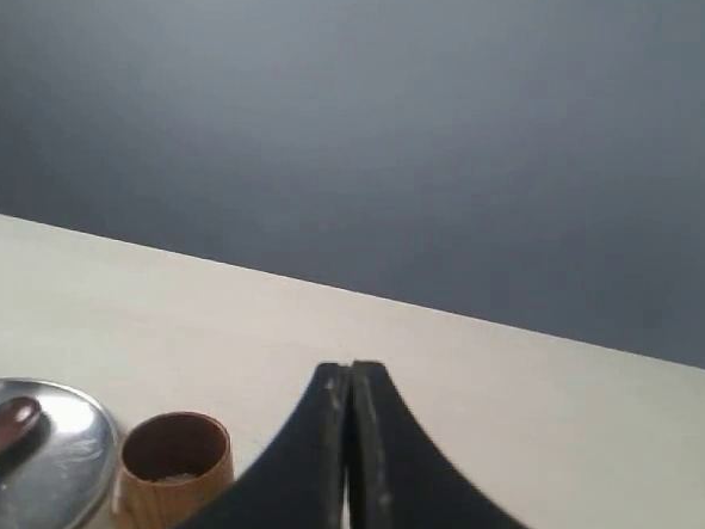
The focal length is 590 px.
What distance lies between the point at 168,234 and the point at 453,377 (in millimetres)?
651

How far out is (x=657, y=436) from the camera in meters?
0.567

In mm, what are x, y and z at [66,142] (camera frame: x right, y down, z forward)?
(-502, -214, 1037)

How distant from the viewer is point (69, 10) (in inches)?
37.23

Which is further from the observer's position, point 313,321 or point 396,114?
point 396,114

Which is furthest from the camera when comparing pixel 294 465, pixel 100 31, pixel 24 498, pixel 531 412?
pixel 100 31

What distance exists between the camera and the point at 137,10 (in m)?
0.924

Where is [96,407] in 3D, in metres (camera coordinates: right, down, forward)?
(-0.209, 0.116, 0.488)

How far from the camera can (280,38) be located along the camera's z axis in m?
0.896

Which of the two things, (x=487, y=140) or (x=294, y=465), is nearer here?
(x=294, y=465)

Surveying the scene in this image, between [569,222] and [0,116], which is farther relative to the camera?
[0,116]

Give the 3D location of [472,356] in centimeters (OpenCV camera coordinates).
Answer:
(13.4, 10.2, 65.7)

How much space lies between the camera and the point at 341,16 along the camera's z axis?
86.6 cm

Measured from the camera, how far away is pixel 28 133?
1.046 meters

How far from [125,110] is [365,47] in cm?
42.3

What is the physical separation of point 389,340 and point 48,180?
76.0 cm

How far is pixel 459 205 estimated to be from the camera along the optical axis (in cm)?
93.8

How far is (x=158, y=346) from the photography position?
602 mm

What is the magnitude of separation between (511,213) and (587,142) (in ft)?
0.494

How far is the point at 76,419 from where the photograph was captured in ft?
1.572

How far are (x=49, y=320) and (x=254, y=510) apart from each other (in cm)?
63.2

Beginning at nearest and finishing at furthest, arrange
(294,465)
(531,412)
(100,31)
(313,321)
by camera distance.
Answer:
(294,465)
(531,412)
(313,321)
(100,31)

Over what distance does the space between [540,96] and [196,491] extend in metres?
0.732
